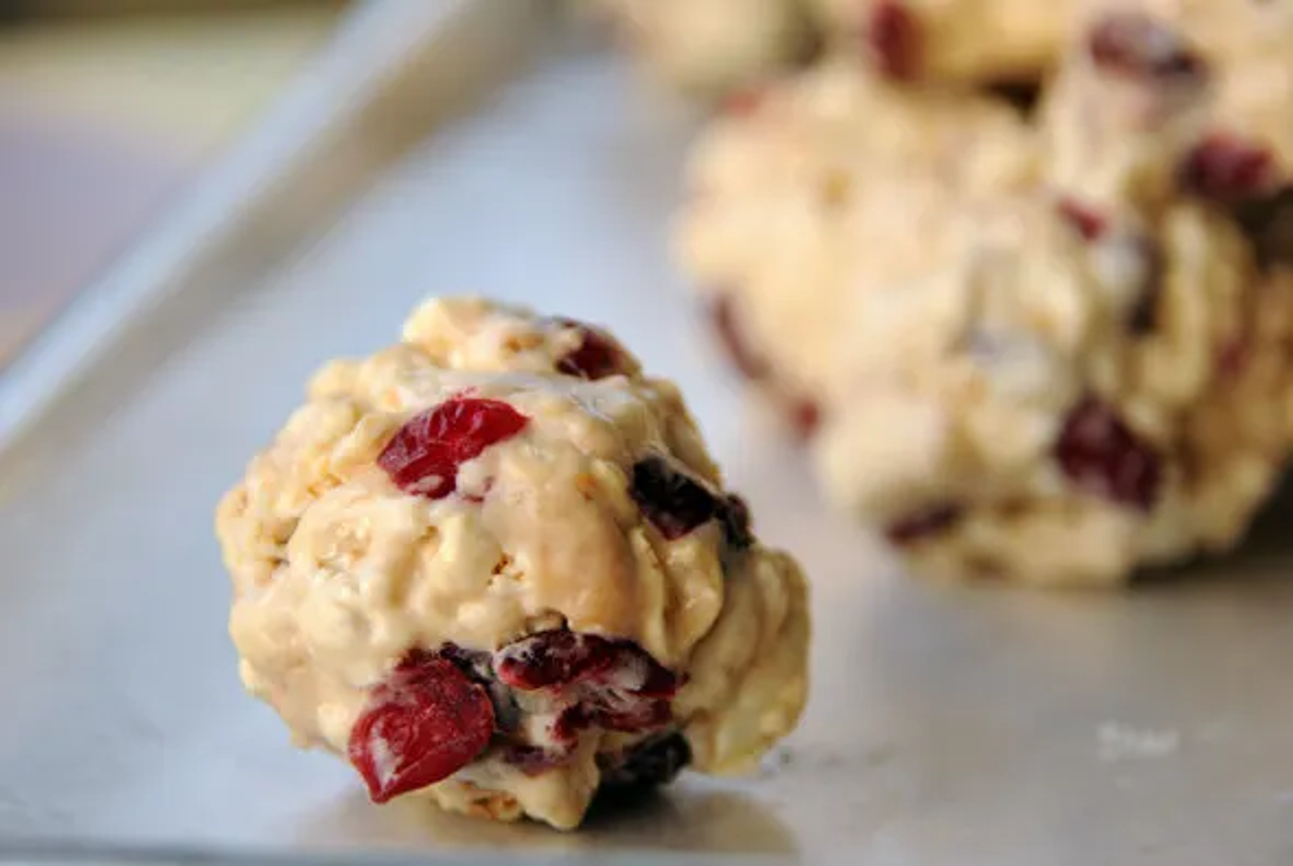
Q: Taking the dried cranberry at (581, 663) as the closer one, how much farther is point (71, 665)?
1) 3.1 centimetres
2) 1.5 centimetres
3) 6.5 centimetres
A: 3
Q: Taking point (496, 549) as the closer one, how much farther is point (1210, 647)?
1) 13.2 centimetres
2) 6.7 centimetres
3) 9.4 centimetres
A: 2
Q: Looking at this photo, what's the depth of point (601, 428)?
1) 22.5 centimetres
2) 6.4 centimetres
3) 9.7 centimetres
4) 14.8 centimetres
A: 1
Q: How far is point (496, 549) away from the dried cranberry at (581, 663)?
A: 1.1 centimetres
